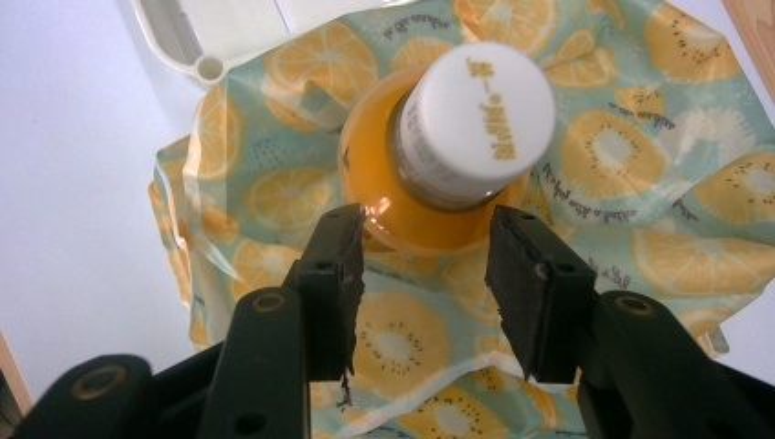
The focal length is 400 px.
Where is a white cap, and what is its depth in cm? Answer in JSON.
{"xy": [479, 110], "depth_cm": 7.9}
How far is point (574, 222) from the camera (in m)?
0.19
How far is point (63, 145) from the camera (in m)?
0.23
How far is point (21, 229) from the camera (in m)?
0.22
